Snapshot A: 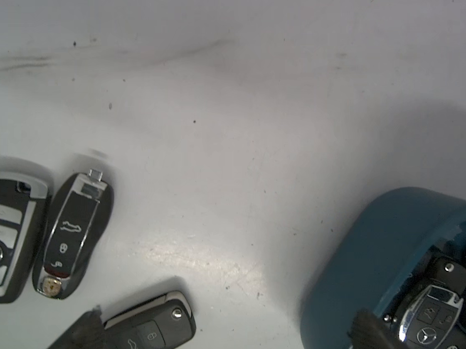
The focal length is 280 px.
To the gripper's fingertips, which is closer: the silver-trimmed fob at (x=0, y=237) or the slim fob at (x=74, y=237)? slim fob
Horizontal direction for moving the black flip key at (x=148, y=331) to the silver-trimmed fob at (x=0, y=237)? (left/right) left
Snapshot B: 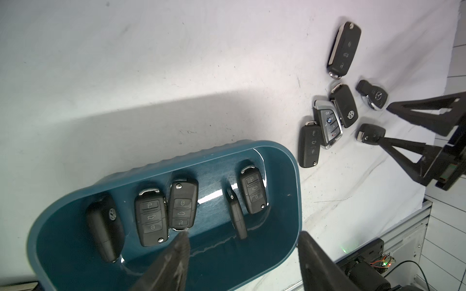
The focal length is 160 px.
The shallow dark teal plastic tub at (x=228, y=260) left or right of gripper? left
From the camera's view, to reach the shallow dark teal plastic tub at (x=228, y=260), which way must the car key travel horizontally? right
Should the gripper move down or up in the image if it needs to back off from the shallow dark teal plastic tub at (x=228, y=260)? up
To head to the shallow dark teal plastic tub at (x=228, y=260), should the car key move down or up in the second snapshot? down
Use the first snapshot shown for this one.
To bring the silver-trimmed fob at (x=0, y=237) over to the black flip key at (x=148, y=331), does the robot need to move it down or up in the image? down
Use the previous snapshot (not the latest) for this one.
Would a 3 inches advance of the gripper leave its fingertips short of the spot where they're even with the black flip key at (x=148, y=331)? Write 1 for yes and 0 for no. 0
